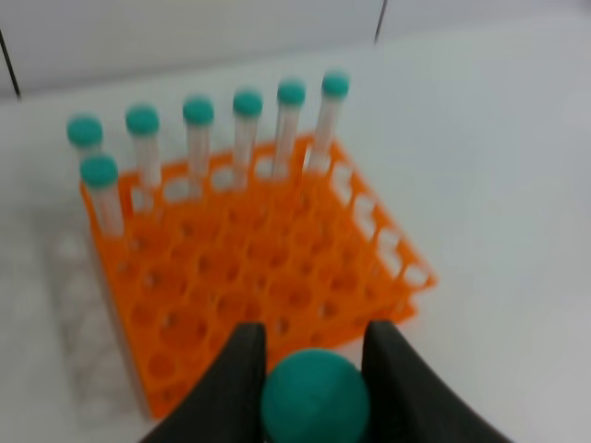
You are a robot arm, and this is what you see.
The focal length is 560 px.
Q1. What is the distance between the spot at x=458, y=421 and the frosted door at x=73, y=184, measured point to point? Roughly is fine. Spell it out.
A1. no frosted door visible

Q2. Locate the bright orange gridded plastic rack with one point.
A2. x=249, y=276

